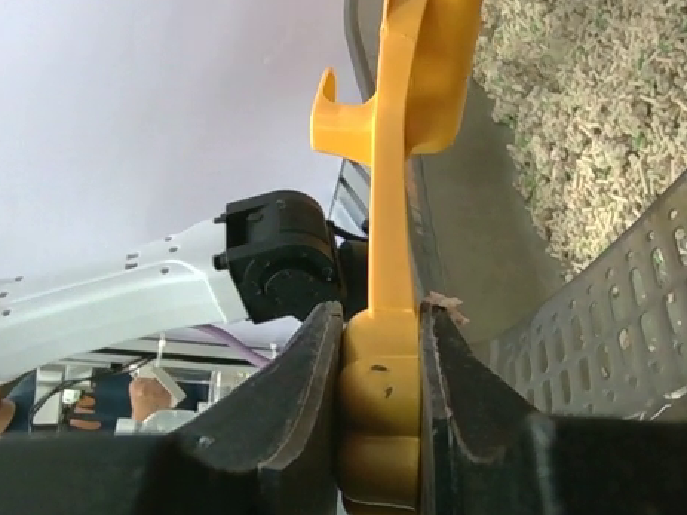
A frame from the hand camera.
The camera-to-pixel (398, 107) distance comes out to 0.18 m.
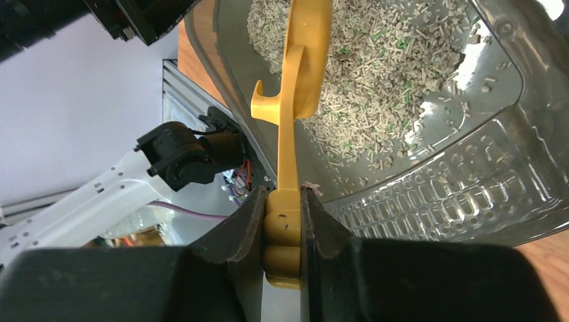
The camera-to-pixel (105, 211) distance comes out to 0.36 m.
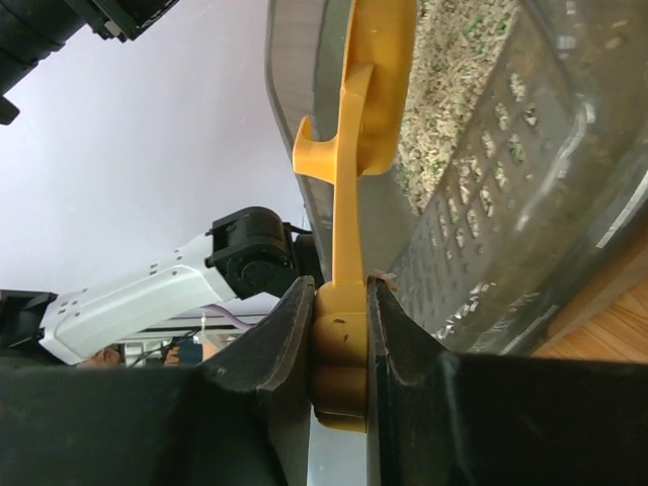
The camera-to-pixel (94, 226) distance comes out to 0.71 m.
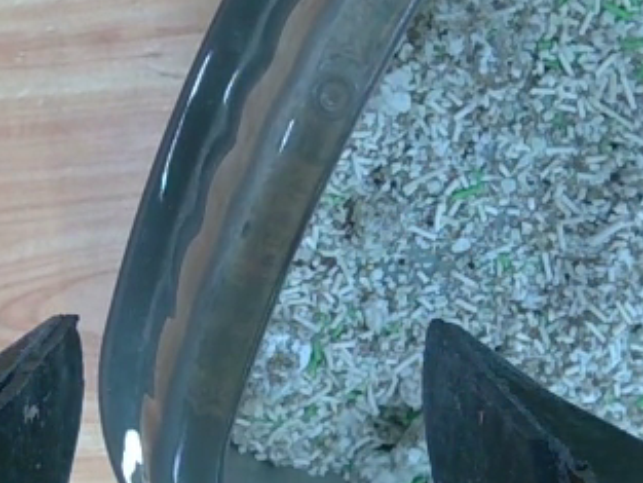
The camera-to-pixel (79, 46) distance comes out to 0.26 m.
